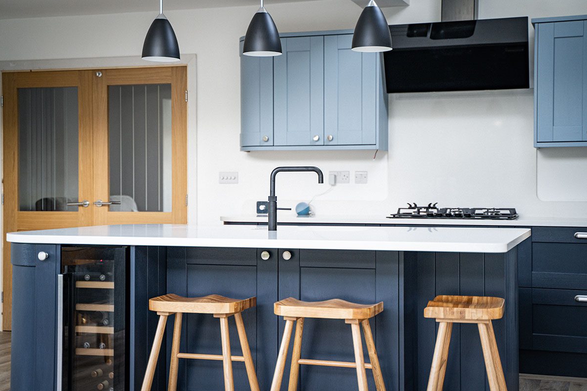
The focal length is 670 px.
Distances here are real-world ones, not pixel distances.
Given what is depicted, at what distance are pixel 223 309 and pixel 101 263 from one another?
0.54 m

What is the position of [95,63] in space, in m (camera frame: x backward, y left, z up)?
(-5.14, 1.52, 1.02)

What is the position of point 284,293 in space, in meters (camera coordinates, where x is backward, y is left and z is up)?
(-2.68, 0.04, -0.39)

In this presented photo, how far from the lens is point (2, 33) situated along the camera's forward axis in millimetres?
5264

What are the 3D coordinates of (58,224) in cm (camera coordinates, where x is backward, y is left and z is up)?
(-522, 184, -23)

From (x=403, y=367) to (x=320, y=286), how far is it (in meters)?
0.44

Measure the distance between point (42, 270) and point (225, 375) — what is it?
0.84m

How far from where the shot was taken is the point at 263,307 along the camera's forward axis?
271 cm

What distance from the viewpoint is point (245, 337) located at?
102 inches

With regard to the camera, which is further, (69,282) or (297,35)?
(297,35)

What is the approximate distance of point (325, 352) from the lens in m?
2.63

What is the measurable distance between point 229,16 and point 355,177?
59.5 inches

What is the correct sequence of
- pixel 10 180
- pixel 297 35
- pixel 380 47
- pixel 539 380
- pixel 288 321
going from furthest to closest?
pixel 10 180 → pixel 297 35 → pixel 539 380 → pixel 380 47 → pixel 288 321

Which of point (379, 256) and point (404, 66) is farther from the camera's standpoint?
point (404, 66)

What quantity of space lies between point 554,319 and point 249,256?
2043 millimetres

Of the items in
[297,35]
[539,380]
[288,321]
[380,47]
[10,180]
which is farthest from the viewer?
[10,180]

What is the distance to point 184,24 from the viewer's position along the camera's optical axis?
503cm

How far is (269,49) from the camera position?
2.92 metres

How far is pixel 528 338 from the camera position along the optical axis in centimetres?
384

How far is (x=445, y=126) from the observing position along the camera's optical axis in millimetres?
4544

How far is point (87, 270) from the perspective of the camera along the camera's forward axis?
2634 mm

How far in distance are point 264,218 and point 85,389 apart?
1.94 meters
